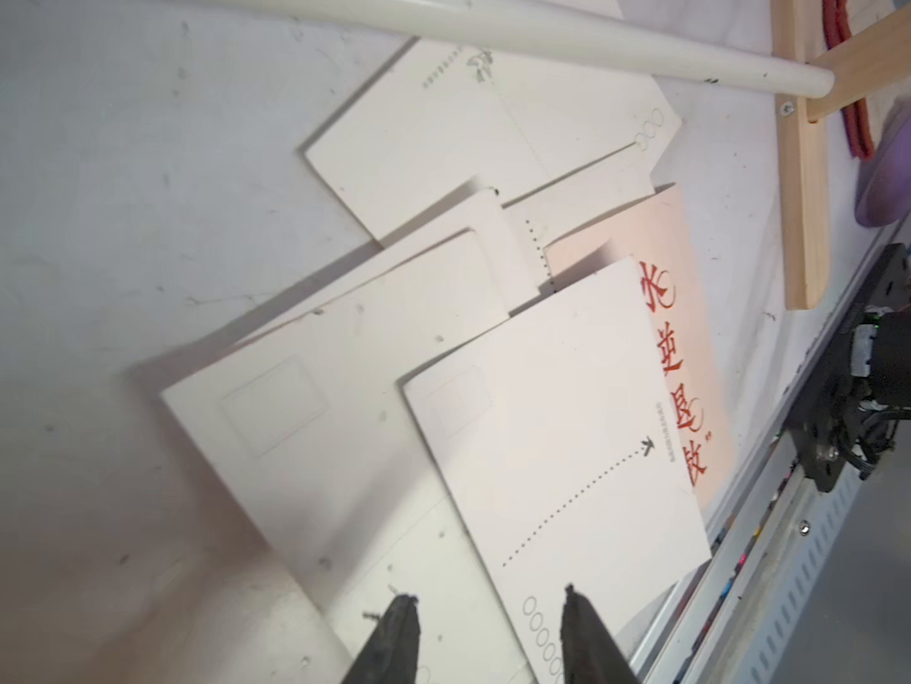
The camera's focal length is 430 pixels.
how far is the white rod off the gripper centerline, left or right? Reply in plain English.
Maybe 10 mm right.

Looking at the wrist feed, should the fingers be moved up or down to point at the white rod? Reply in plain English.
Looks like up.

What is the depth gap between the gripper fingertips and the white rod, along the approach direction only? Reply in plain English.
About 102 mm, forward only.

